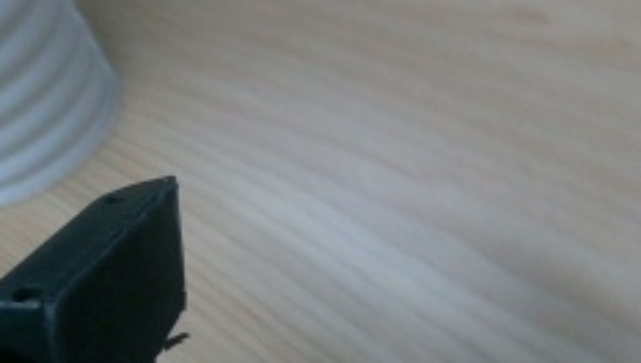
**Question:** Quick one: depth of the surface at (279, 246)?
**Answer:** The distance from the camera to the surface at (279, 246) is 0.205 metres.

**Question:** Guess how far the surface at (138, 295) is from the lens.
**Answer:** From the lens, the surface at (138, 295) is about 0.078 metres away.

**Question:** is the camera less than 0.5 metres away from the surface at (213, 53)
(Y/N)
**Answer:** Y

**Question:** Do you think the surface at (136, 298) or the surface at (218, 290) is closer to the camera?
**Answer:** Checking the surface at (136, 298) against the surface at (218, 290), the one with less depth is the surface at (136, 298).

**Question:** Judging by depth only, is the surface at (557, 17) nearer to the viewer than the surface at (138, 268)? (Y/N)
**Answer:** N

